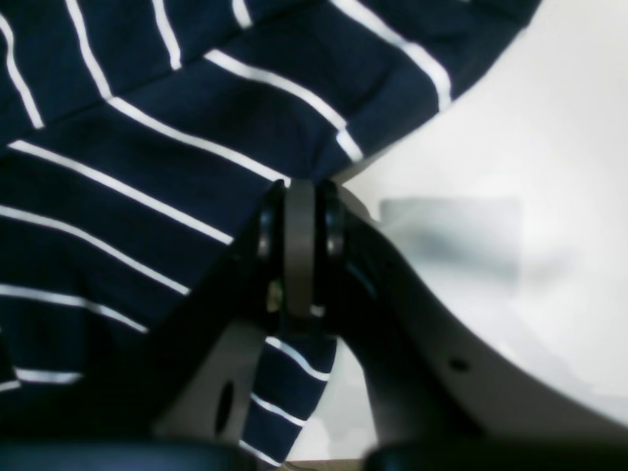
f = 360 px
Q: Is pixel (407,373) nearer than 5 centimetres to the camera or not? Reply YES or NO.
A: NO
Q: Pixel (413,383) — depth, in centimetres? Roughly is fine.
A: 6 centimetres
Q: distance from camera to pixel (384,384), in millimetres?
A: 75 millimetres
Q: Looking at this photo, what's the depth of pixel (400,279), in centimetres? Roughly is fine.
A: 8 centimetres
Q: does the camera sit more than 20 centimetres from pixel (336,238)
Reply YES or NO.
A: NO
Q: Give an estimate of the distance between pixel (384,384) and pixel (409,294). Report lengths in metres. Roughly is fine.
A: 0.02 metres
